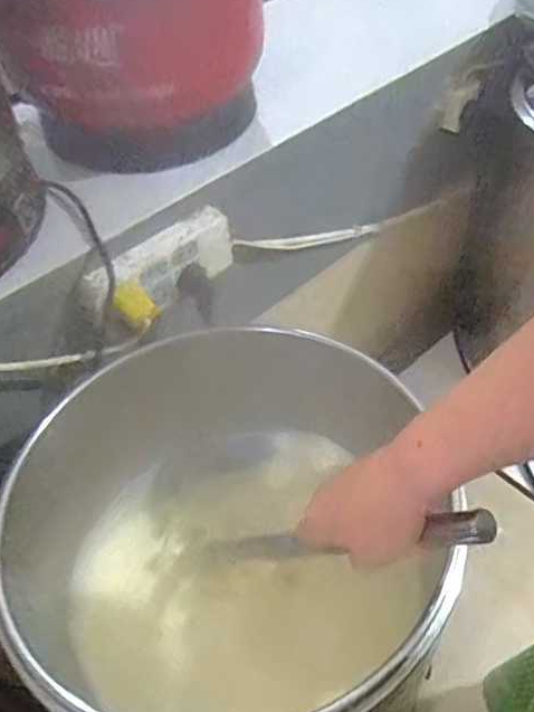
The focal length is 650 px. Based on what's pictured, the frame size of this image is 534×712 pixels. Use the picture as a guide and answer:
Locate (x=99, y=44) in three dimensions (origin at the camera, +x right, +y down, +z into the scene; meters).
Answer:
(-0.157, -0.294, 0.624)

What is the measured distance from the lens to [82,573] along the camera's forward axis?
675 mm

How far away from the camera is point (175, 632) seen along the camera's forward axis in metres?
0.664

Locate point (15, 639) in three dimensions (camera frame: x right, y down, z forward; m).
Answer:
(-0.174, 0.197, 0.459)

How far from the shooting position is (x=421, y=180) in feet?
3.419

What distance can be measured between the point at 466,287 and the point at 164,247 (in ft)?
2.100

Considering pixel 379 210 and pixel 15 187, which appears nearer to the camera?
pixel 15 187

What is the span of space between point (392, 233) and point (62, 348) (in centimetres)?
59.9

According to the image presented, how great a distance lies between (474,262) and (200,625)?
76.0 cm

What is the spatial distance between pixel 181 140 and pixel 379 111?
36.1 centimetres

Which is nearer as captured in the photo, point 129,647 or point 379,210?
point 129,647

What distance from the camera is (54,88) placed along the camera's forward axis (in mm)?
663

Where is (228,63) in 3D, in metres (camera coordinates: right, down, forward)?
(-0.041, -0.312, 0.700)

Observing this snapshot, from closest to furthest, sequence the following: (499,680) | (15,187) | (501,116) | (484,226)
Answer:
(15,187) → (499,680) → (501,116) → (484,226)

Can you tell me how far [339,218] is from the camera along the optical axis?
3.432 feet

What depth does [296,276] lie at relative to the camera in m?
1.093

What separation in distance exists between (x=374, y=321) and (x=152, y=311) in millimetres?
529

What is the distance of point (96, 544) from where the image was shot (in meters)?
0.701

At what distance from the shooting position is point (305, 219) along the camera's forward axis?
1.021 m

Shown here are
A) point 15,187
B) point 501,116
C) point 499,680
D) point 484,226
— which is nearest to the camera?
point 15,187

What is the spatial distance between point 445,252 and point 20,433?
2.441 ft

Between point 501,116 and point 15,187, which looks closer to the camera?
point 15,187

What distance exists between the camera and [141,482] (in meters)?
0.754
